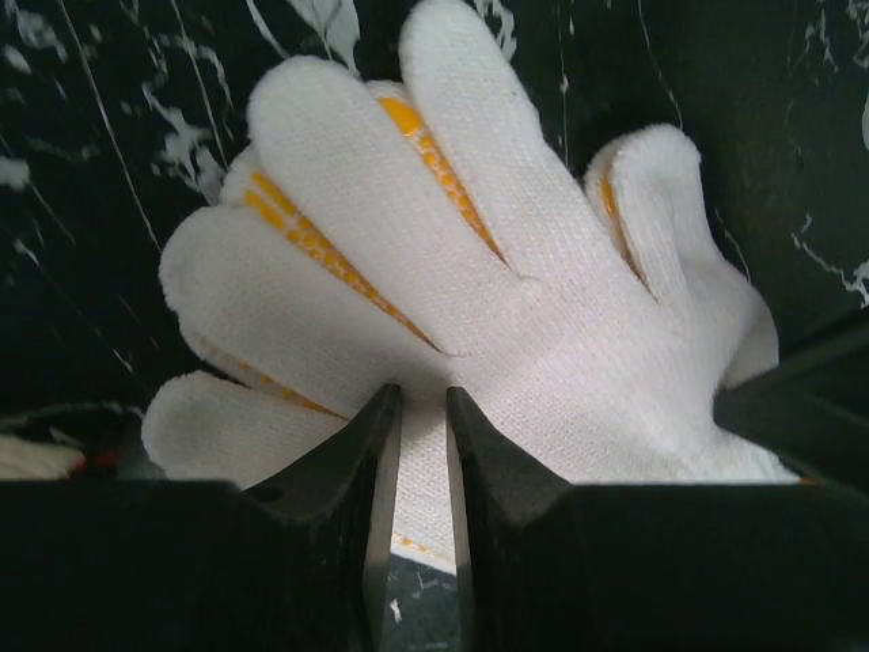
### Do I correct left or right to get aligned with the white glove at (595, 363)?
Confirmed: right.

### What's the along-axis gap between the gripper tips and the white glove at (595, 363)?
Estimated 1.4cm.

